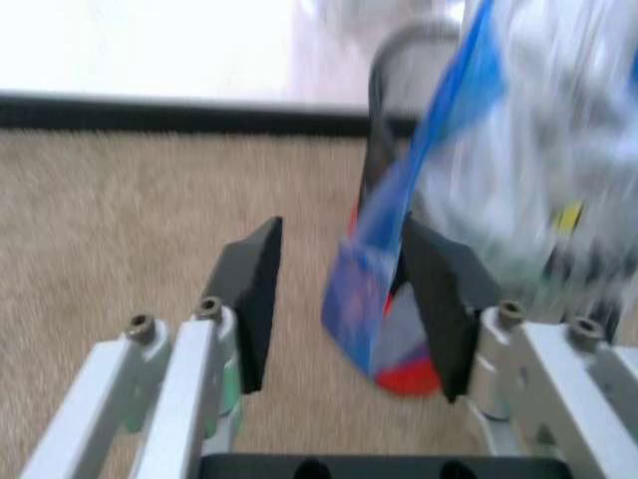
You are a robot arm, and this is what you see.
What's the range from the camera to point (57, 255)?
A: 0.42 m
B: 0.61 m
A
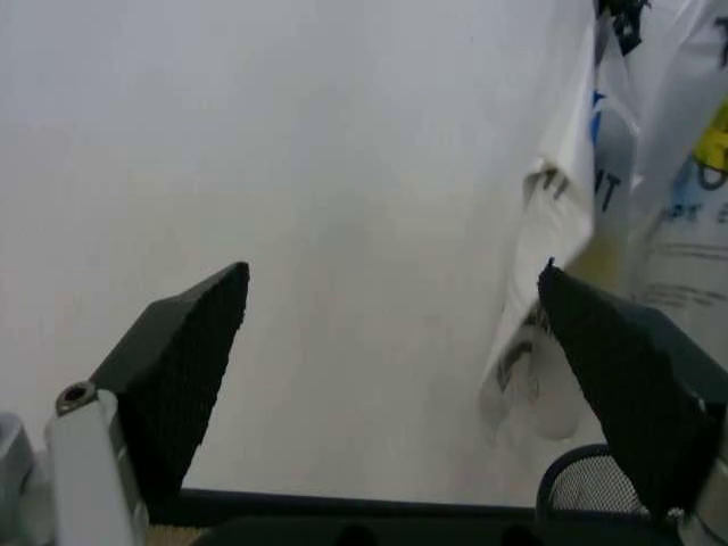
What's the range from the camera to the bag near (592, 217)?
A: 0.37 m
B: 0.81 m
A
